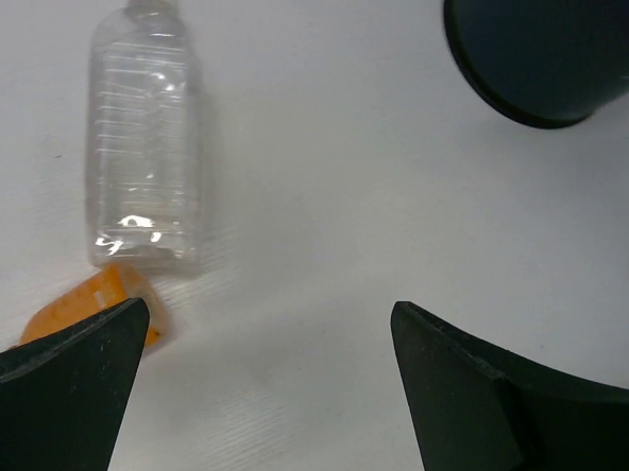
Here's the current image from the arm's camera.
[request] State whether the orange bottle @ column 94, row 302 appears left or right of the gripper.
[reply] left
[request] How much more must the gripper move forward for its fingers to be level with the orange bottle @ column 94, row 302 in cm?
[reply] 6.5
